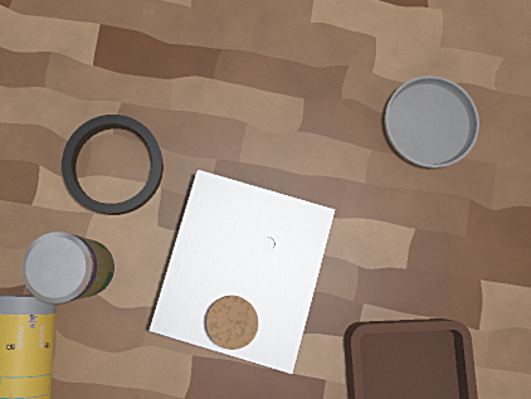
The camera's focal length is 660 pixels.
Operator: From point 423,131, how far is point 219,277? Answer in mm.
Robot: 248
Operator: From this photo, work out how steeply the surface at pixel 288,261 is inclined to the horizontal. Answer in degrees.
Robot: 0
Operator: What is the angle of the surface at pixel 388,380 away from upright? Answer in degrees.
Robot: 90
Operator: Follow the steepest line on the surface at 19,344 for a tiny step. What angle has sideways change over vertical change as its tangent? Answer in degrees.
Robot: 77
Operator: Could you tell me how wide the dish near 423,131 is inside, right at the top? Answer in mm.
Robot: 85
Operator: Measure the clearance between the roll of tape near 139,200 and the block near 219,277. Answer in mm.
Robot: 32
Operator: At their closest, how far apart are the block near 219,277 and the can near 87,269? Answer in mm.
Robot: 49
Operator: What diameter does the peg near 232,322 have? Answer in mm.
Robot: 44
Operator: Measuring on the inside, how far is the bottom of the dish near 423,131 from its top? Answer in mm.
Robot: 12
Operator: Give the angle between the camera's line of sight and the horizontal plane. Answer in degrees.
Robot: 82
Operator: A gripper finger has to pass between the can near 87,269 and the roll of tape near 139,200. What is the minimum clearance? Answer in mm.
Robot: 26
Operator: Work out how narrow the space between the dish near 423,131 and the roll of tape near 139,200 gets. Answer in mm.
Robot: 217
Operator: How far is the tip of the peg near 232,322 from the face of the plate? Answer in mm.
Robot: 19
